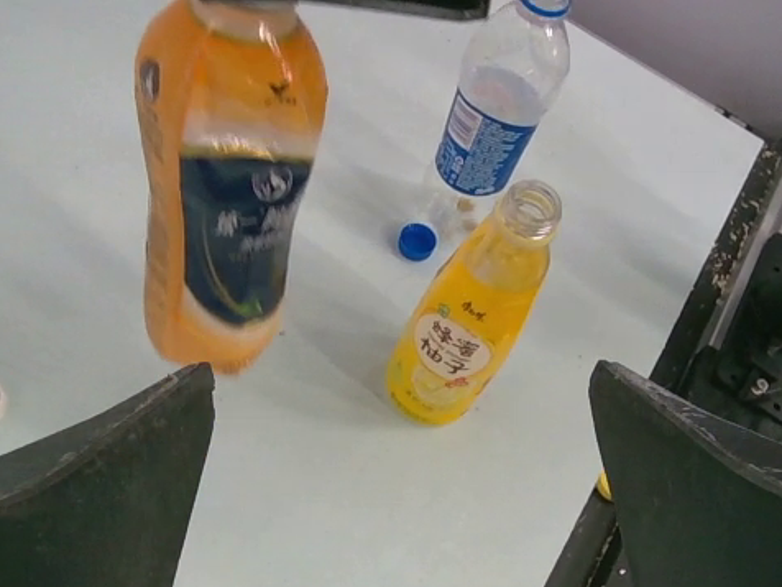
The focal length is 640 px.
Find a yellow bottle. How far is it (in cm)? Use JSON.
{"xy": [230, 89], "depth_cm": 21.0}
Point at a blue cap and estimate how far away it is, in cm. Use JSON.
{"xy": [416, 242], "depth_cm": 53.2}
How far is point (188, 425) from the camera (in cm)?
13.2
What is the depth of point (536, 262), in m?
0.313
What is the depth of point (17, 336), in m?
0.434
